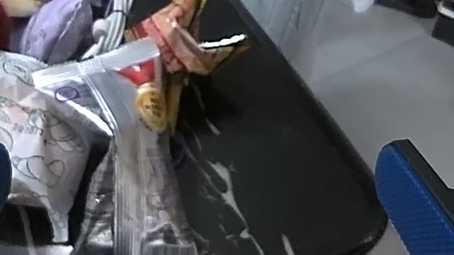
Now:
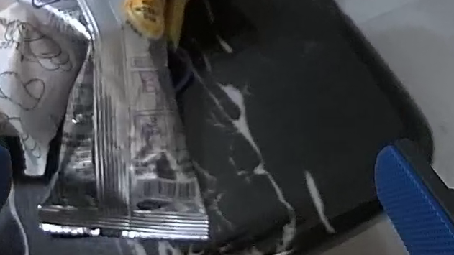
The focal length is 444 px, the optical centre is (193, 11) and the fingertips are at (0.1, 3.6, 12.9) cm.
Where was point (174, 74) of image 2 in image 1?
[174, 157]
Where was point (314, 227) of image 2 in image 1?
out of view
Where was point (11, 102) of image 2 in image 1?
[40, 182]
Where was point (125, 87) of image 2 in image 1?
[140, 174]
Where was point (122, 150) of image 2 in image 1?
[136, 223]
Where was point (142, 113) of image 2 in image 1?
[152, 194]
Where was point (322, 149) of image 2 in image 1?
[296, 216]
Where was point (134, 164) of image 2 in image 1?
[146, 233]
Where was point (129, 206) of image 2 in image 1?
out of view
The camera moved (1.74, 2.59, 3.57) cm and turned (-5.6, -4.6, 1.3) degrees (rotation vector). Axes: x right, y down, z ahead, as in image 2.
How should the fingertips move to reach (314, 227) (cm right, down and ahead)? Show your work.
Same point in image 1: out of view, so can't triangulate
Depth ~ 15.9 cm
Right of the camera ~ 4.8 cm
Down from the camera ~ 8.7 cm
Offset = (right, down, depth) - fingertips = (4.8, 8.7, 15.9) - (0.1, 3.6, 12.9) = (4.7, 5.1, 3.0) cm
Between the fingers? no
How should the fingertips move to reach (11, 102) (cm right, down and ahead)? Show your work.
Same point in image 1: (40, 182)
Lens distortion: large, but it mostly cancels out here
Corrected for the turn = (40, 182) rotated by (5.6, 4.6, -1.3) degrees = (86, 133)
Disparity in x = 86 - 11 = 75 px
Pixels from centre = 86 - 193 = -107 px
Depth = (focal length * move right - pixels from centre * move ahead) / disparity = (444 * 1.74 - (-107) * 3.57) / 75 = (772.56 - (-381.99)) / 75 = 1154.55 / 75 = 15.4 cm
Right of the camera ~ -6.9 cm
Down from the camera ~ 3.4 cm
Offset = (right, down, depth) - fingertips = (-6.9, 3.4, 15.4) - (0.1, 3.6, 12.9) = (-7.0, -0.2, 2.5) cm
Between the fingers? no
